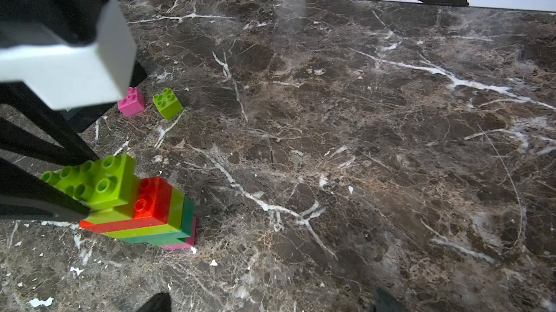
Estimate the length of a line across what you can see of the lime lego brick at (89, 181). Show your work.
Physical span ≈ 3.2 cm
Edge pixels: (87, 161), (94, 209)
Apparent span = √((94 − 87)² + (209 − 161)²) = 49 px
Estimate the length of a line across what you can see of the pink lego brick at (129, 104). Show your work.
Physical span ≈ 4.0 cm
Edge pixels: (122, 112), (141, 93)
Apparent span = √((141 − 122)² + (112 − 93)²) = 27 px
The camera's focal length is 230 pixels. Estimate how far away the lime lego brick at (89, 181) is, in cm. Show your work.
Distance = focal length × physical span / apparent span = 230 × 3.2 / 49 = 15.0 cm
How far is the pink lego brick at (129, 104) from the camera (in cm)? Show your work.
Distance = focal length × physical span / apparent span = 230 × 4.0 / 27 = 34.1 cm
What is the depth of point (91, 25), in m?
0.068
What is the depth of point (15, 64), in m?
0.067
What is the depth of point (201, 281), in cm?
23.8
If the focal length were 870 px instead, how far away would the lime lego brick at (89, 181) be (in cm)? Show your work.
Distance = focal length × physical span / apparent span = 870 × 3.2 / 49 = 56.8 cm
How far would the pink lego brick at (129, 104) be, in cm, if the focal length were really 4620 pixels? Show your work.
Distance = focal length × physical span / apparent span = 4620 × 4.0 / 27 = 684.4 cm
